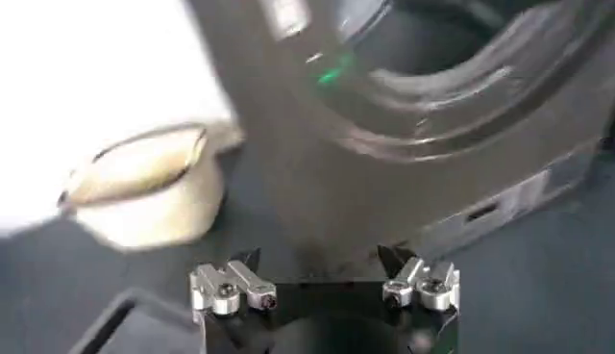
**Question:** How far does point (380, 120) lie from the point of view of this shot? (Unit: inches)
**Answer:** ~20.3 inches

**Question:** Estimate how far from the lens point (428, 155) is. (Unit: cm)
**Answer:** ~55.0 centimeters

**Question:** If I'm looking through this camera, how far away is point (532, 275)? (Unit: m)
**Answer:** ~0.627 meters

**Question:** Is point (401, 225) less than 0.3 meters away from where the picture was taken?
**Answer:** no

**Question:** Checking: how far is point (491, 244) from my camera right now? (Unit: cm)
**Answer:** ~69.9 centimeters

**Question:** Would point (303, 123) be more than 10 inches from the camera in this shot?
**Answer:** yes

